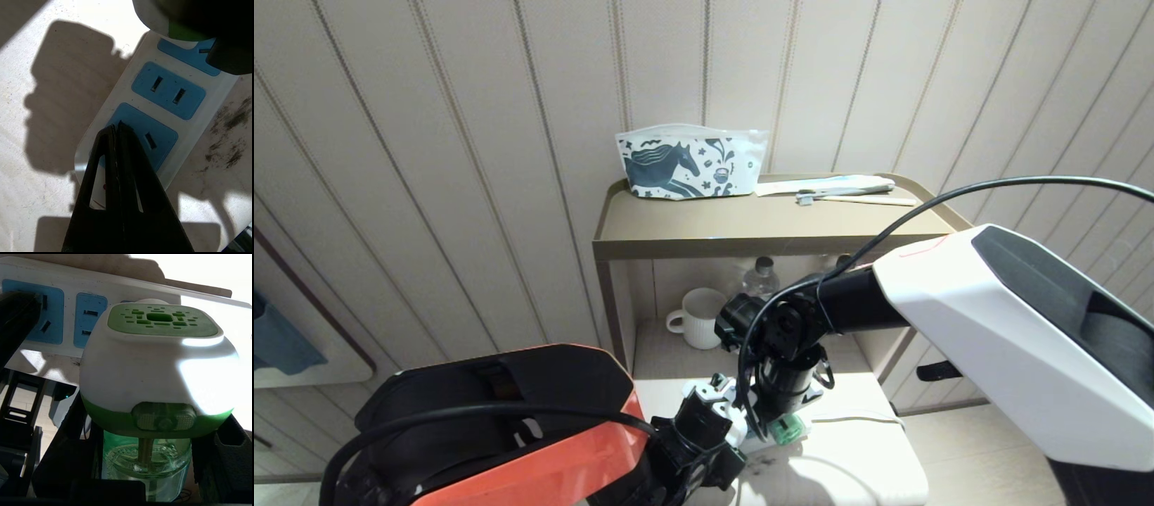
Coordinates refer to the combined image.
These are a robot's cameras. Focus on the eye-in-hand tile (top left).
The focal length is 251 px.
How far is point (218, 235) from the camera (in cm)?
14.6
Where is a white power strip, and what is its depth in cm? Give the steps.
Location: (190, 126)
Endpoints: (112, 90), (197, 140)
Size in the image = sqrt((197 - 112)**2 + (140 - 90)**2) = 99 px
True size ~ 5.1 cm
Depth = focal length * true size / size in the image = 251 * 5.1 / 99 = 12.9 cm
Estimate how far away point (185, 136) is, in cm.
12.3
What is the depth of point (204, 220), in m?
0.148
